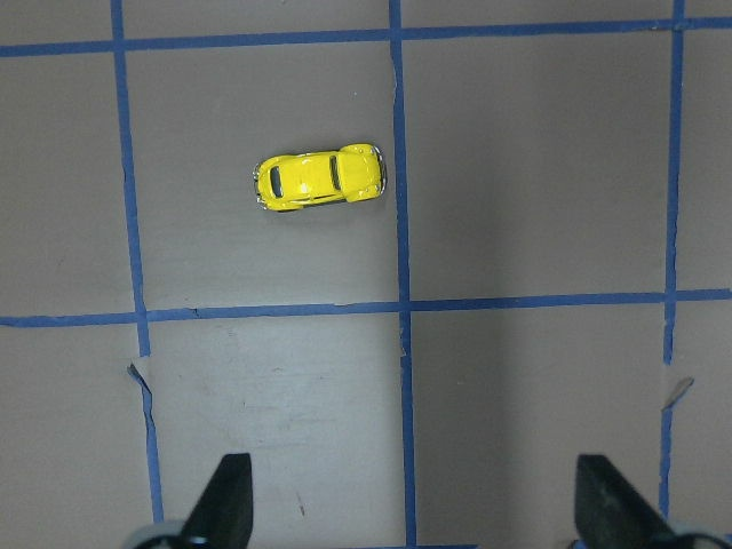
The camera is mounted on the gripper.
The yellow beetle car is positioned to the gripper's left.
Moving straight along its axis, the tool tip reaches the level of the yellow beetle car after 0.29 m.
